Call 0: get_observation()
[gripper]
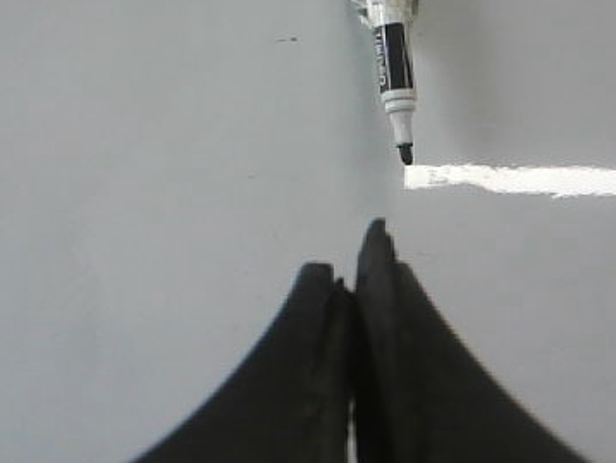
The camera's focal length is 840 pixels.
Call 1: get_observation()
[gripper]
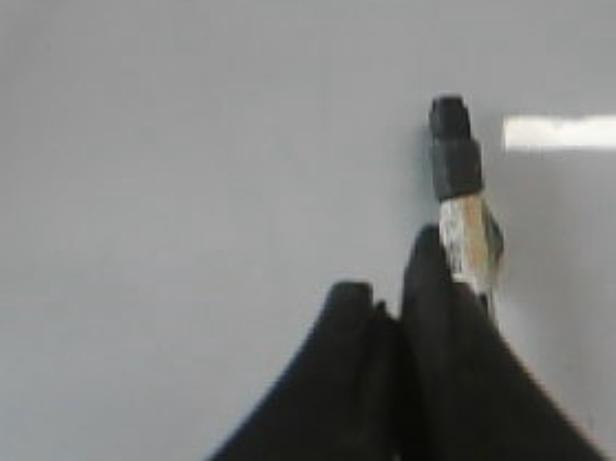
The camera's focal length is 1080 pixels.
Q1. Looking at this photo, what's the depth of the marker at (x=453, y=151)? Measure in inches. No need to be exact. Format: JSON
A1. {"answer_in": 16}

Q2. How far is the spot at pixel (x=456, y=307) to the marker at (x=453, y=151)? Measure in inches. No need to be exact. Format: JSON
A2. {"answer_in": 12}

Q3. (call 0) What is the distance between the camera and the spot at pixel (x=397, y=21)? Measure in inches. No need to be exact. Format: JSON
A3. {"answer_in": 13}

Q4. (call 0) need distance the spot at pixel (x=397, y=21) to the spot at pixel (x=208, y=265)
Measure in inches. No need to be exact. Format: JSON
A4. {"answer_in": 5}

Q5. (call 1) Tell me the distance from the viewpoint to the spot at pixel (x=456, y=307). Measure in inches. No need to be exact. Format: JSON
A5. {"answer_in": 4}

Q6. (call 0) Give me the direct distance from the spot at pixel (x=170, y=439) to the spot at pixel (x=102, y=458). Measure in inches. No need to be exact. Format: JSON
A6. {"answer_in": 12}

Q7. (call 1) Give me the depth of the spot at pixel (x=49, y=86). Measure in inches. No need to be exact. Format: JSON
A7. {"answer_in": 18}

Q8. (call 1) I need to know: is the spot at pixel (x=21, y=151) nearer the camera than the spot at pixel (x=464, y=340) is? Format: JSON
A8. {"answer": false}

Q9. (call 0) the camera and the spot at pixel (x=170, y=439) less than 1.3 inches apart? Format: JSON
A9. {"answer": false}

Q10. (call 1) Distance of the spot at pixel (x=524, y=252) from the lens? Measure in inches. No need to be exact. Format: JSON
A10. {"answer_in": 17}

